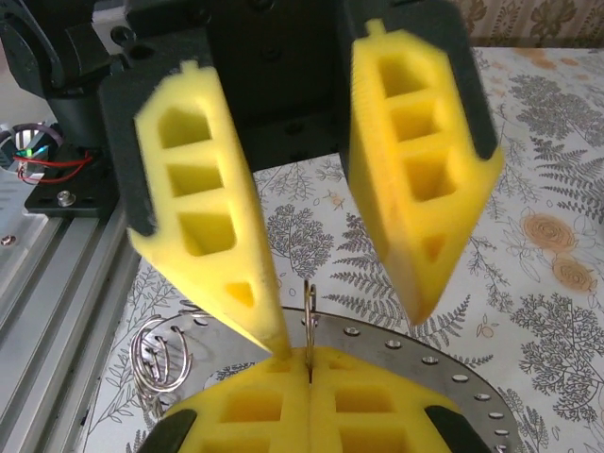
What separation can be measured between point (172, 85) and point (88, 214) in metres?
0.266

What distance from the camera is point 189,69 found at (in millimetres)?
82

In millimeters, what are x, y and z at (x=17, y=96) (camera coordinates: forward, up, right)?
(428, 152, -338)

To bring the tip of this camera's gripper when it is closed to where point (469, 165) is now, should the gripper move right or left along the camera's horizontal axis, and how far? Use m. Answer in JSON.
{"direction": "right", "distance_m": 0.034}

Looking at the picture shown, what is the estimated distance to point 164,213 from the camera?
0.075 meters

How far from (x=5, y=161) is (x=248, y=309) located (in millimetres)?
392

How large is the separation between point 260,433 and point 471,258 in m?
0.257

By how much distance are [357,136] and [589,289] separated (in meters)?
0.265

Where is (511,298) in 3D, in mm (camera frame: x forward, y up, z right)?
(255, -50, 144)

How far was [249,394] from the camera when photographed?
0.232 ft

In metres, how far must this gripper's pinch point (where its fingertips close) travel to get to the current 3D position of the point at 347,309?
0.159

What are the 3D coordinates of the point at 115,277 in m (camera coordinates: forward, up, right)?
(0.268, -0.038, -0.138)

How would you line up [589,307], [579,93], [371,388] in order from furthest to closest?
[579,93] → [589,307] → [371,388]

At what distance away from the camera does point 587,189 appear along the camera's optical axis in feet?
1.086

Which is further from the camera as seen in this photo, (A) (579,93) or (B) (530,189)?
(A) (579,93)

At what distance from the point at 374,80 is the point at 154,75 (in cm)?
4.9

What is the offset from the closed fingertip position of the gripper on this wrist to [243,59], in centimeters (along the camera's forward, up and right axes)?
(0.8, 8.1, -1.8)

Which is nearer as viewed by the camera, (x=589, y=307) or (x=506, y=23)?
(x=589, y=307)

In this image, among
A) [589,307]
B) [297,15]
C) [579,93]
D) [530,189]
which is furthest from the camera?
[579,93]

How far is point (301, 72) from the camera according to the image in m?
0.109

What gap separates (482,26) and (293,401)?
694 millimetres

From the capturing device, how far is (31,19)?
0.238m

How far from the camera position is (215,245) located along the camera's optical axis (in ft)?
0.276

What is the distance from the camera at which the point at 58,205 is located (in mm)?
297

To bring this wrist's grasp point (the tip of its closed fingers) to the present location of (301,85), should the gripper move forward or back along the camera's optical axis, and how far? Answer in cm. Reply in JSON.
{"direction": "forward", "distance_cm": 2.0}

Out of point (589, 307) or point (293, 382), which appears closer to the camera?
point (293, 382)

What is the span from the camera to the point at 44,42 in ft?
0.815
